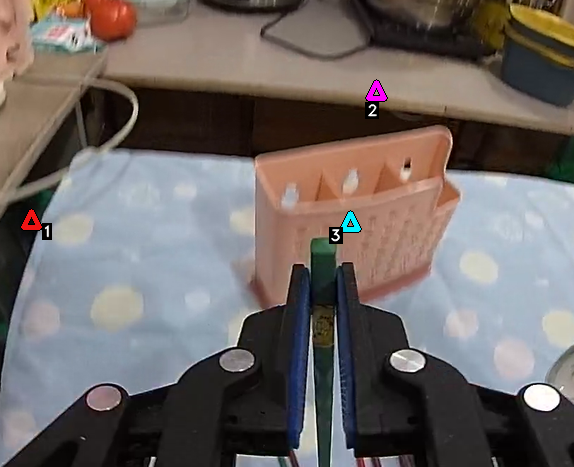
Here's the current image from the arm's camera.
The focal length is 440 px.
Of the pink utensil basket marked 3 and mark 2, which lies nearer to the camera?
The pink utensil basket marked 3.
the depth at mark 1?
654 millimetres.
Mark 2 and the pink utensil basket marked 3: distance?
425 millimetres.
